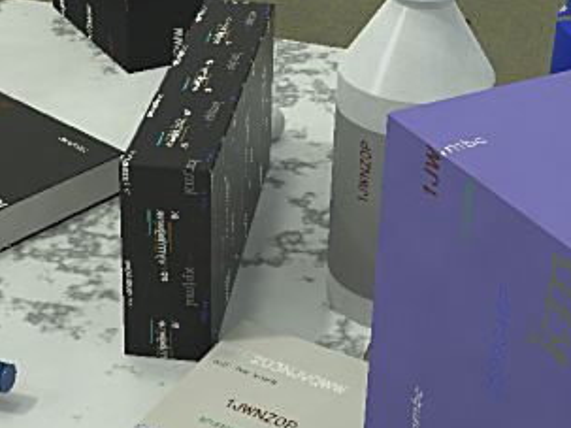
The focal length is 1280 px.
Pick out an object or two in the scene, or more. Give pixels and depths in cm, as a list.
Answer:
- box [196, 181]: 50.5 cm

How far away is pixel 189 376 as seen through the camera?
525 millimetres

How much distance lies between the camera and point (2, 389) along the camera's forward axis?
0.512 m

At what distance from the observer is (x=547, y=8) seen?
92.0cm

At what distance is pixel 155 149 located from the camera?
1.691 ft

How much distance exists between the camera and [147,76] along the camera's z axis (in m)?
0.794

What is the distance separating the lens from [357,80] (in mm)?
525

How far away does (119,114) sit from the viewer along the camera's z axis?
74.8 cm

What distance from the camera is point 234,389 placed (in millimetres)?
518
